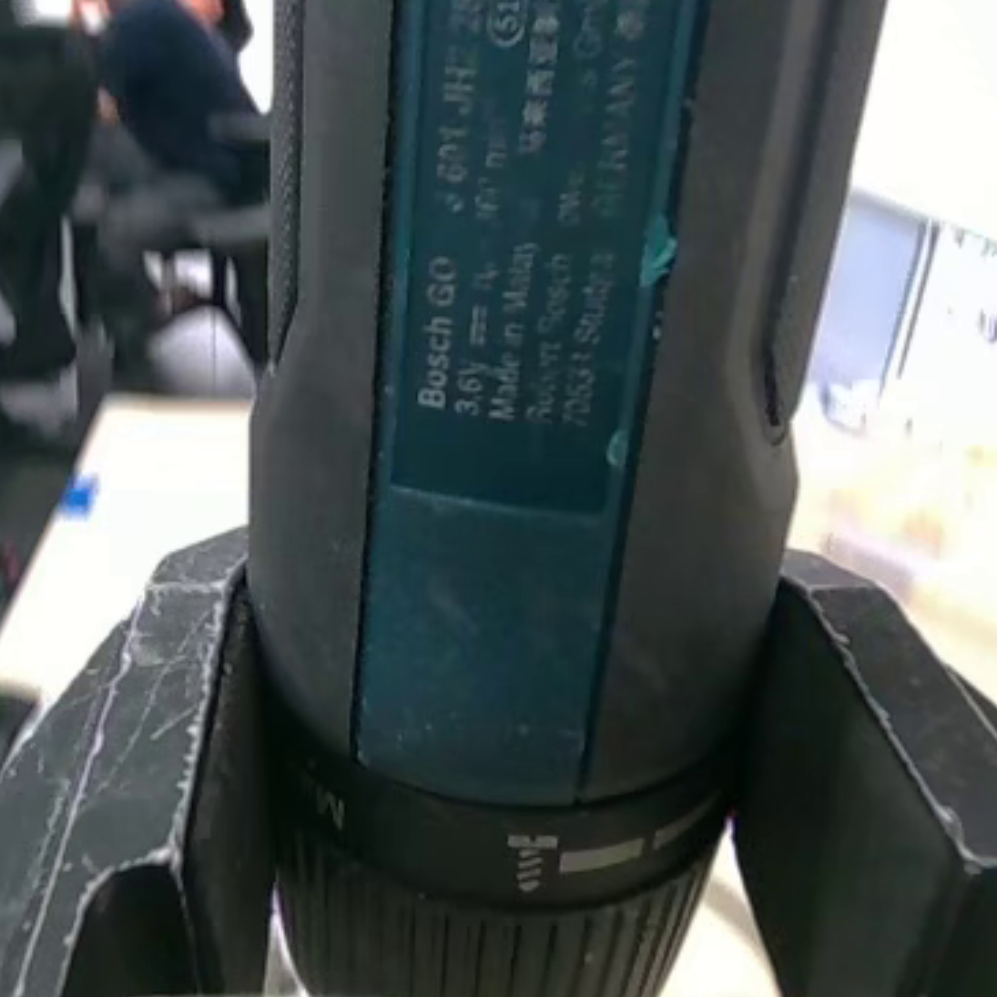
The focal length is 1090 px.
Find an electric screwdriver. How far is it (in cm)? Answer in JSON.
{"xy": [574, 15], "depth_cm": 5.6}
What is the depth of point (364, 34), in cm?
5.8
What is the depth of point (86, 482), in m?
0.592
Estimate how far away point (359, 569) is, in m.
0.065
